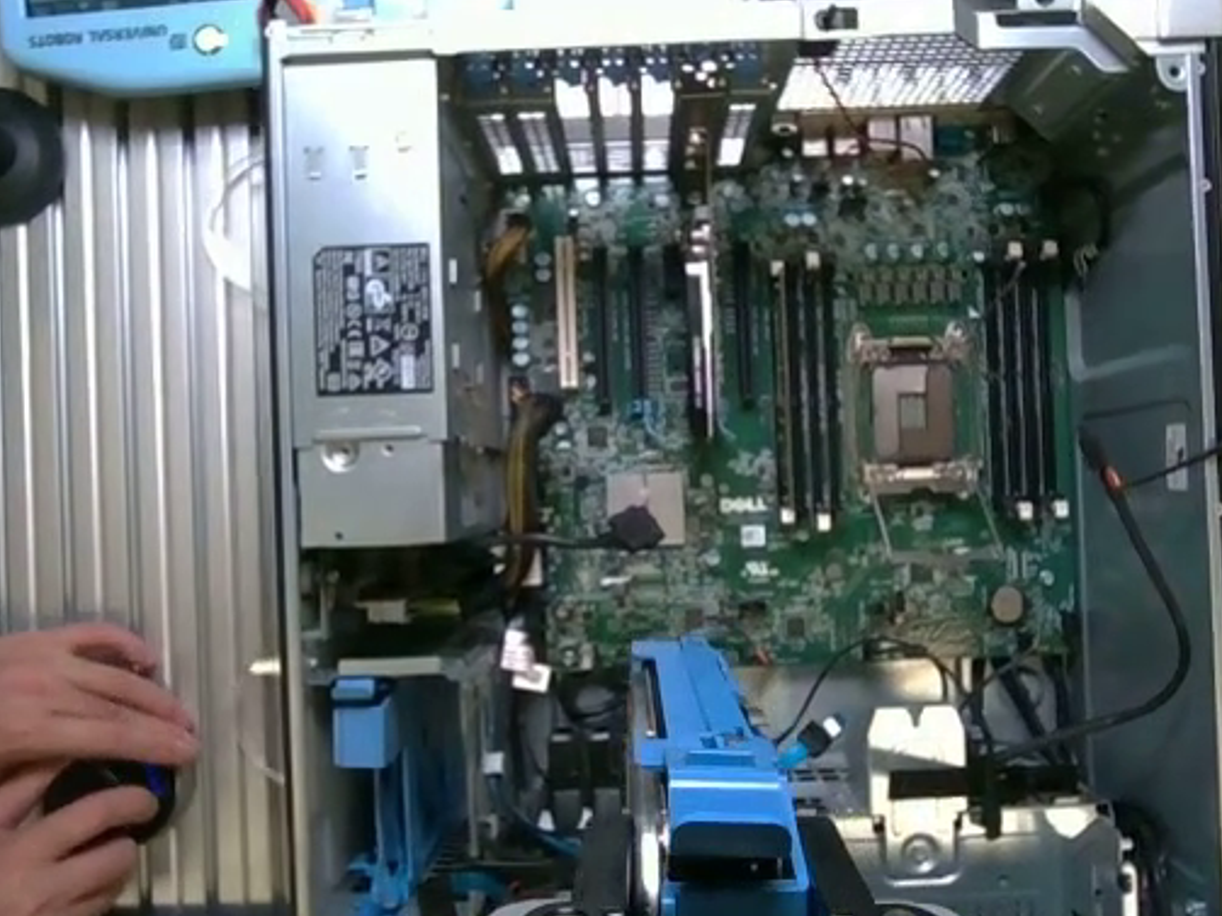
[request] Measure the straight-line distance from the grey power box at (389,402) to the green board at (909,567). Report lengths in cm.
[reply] 31.2
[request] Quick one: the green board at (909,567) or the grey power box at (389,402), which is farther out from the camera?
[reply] green board
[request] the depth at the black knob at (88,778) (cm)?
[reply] 52.6
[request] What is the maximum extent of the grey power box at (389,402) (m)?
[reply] 0.209
